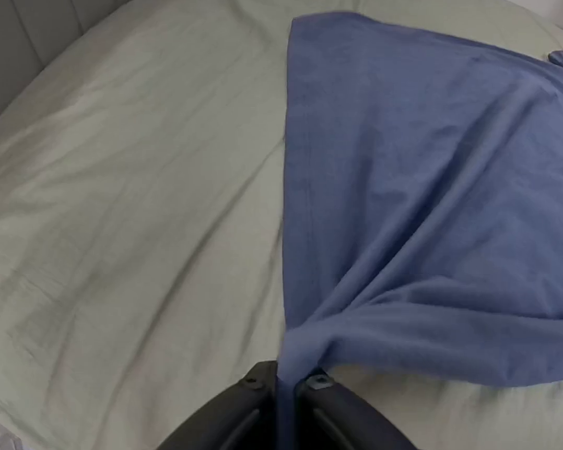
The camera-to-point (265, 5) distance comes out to 16.1 inches.
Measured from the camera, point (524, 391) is 4.6 inches away.
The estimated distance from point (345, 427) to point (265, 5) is 21.4 inches.
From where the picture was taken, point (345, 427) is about 2.5 inches away.
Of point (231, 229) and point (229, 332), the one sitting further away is point (231, 229).
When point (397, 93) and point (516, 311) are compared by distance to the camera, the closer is point (516, 311).
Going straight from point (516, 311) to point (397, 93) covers 8.5 inches.
